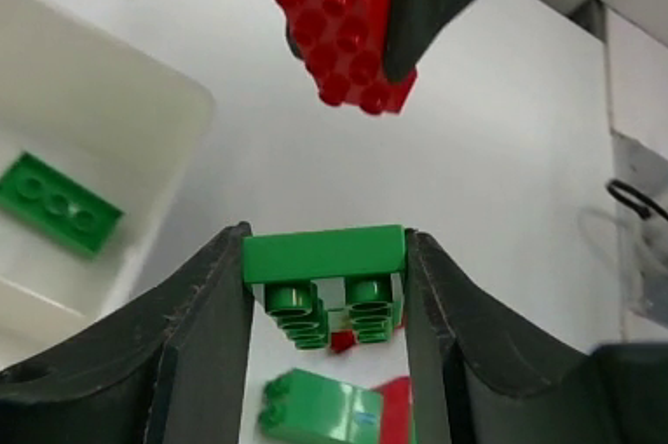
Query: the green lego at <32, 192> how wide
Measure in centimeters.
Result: approximately 3 cm
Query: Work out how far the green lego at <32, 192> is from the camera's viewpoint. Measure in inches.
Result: approximately 14 in
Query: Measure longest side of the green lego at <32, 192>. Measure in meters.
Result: approximately 0.06 m
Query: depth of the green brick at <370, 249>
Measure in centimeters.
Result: approximately 13 cm
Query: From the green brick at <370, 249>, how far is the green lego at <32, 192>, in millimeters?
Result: approximately 293 mm
